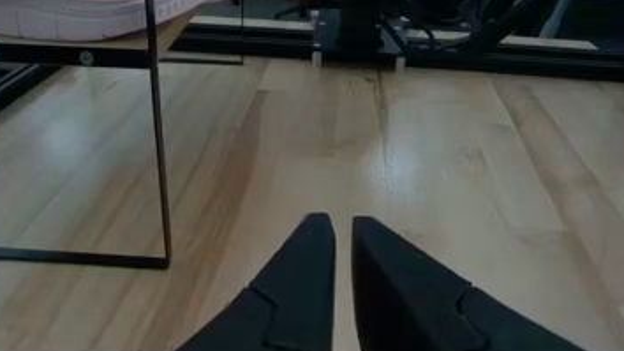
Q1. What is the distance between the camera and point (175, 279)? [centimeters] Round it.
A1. 36 cm or so.

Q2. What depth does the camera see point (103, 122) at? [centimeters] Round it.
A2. 56 cm.

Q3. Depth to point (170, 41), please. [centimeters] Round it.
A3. I'd say 34 cm.

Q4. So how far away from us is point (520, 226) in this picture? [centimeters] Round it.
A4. 44 cm, roughly.

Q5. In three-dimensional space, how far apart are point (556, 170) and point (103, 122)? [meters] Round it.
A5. Approximately 0.43 m.

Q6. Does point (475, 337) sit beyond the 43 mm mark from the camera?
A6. Yes

